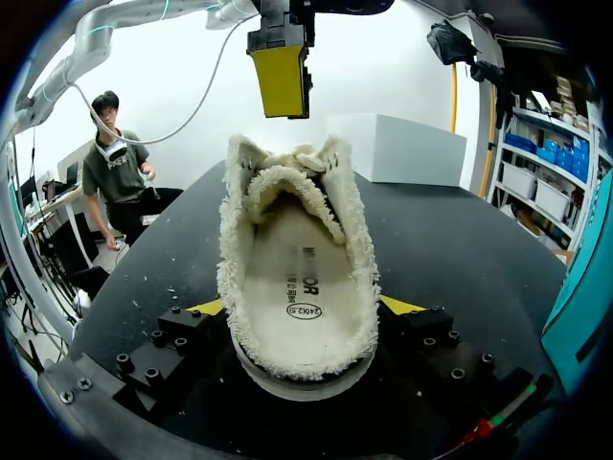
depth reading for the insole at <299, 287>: 11.0 cm
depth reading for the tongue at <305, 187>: 12.4 cm
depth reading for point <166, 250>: 17.7 cm
